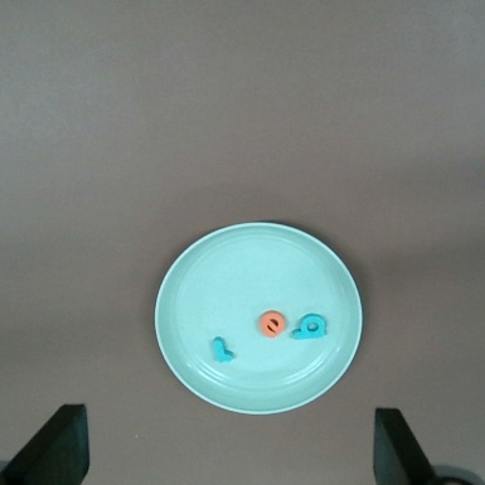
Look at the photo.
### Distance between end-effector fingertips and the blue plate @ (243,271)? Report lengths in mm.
310

